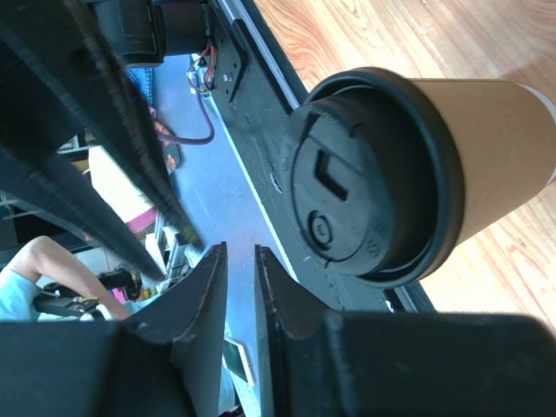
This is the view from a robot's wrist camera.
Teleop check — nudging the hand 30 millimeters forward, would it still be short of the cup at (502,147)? No.
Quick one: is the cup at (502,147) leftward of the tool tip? No.
